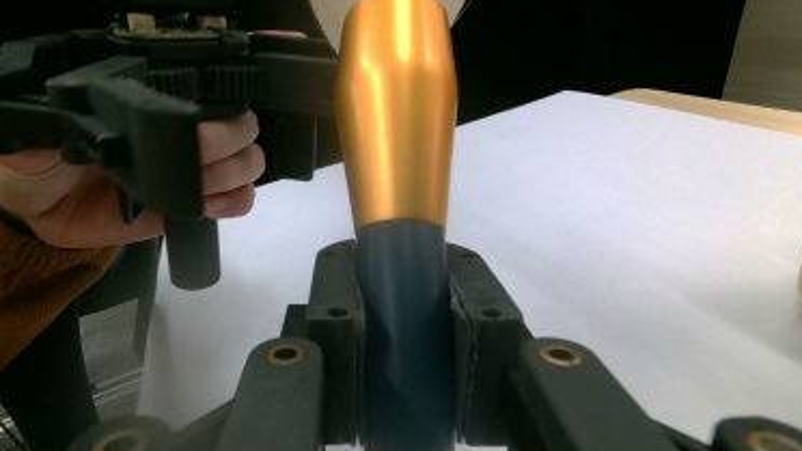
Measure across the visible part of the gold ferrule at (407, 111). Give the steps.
True span: about 2.0 cm
Edge pixels: (337, 111), (453, 111)
Span in the image = 453 - 337 = 116 px
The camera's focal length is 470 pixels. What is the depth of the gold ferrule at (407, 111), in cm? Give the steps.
Depth = focal length * true span / span in the image = 470 * 2.0 / 116 = 8.1 cm
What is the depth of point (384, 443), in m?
0.07
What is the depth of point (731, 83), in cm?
132.4
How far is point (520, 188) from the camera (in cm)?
38.1
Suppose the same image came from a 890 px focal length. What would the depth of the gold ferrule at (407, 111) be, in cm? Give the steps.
Depth = focal length * true span / span in the image = 890 * 2.0 / 116 = 15.3 cm
